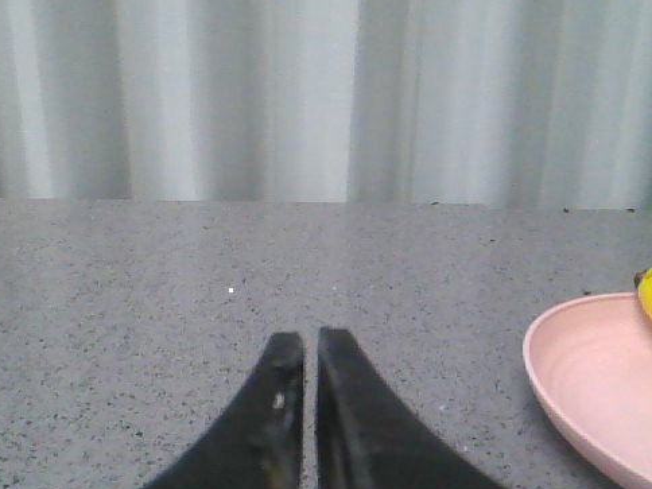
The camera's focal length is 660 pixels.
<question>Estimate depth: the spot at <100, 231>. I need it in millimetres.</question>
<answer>approx. 586 millimetres</answer>
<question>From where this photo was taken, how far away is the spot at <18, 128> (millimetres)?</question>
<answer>approx. 651 millimetres</answer>
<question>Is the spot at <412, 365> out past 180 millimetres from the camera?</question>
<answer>yes</answer>
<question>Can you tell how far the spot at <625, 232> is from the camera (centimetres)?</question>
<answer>approx. 62.9 centimetres</answer>
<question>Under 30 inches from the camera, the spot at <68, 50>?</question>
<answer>yes</answer>
